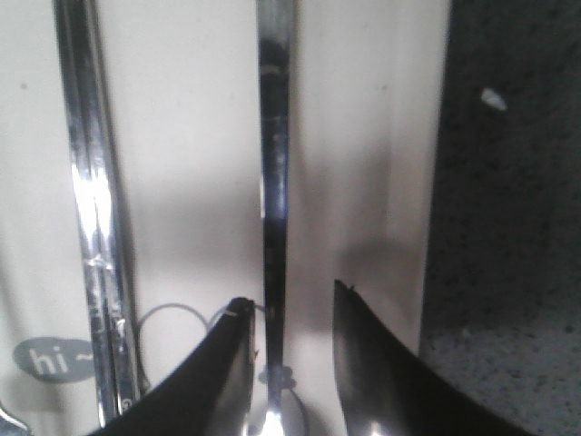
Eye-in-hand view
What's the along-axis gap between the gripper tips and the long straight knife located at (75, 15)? About 0.9 inches, forward only.
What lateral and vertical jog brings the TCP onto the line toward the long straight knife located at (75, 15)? The move is 2.2 inches left and 3.0 inches up.
